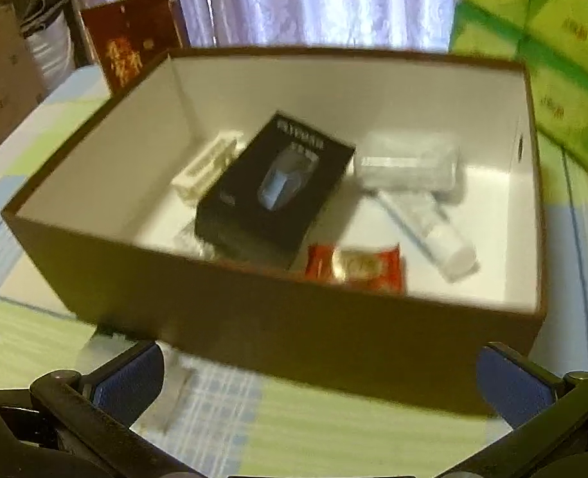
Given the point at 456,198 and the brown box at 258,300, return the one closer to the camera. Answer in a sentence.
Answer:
Depth-wise, of the point at 456,198 and the brown box at 258,300, the nearer is the brown box at 258,300.
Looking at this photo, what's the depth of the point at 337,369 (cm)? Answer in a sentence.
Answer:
The range from the camera to the point at 337,369 is 27.6 centimetres.
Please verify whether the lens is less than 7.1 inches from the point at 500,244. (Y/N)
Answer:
N
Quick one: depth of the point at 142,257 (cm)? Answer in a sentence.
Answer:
The point at 142,257 is at a depth of 25.6 centimetres.
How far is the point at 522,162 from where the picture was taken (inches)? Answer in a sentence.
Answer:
From where the picture was taken, the point at 522,162 is about 13.0 inches away.
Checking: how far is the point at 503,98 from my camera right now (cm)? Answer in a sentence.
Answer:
The point at 503,98 lies at roughly 36.6 centimetres from the camera.
